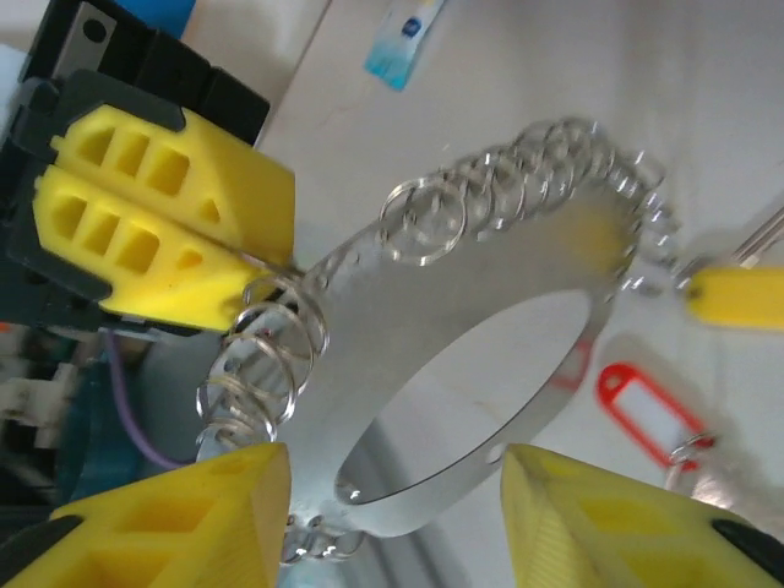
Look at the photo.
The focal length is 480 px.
You're trying to reach the red-headed key @ (649,410). Move left or right? Reply in plain English.
To bring the tool in line with the red-headed key @ (649,410), nudge it right.
Is the separation between the yellow-headed key @ (735,298) and the tool tip below 6.4 cm?
Nope.
Distance from the jaw tips to the red-headed key @ (649,410) along the approach axis? In cm, please. Reply in plain English.
For the fingertips to be even with the red-headed key @ (649,410), the arm must advance 8.0 cm.
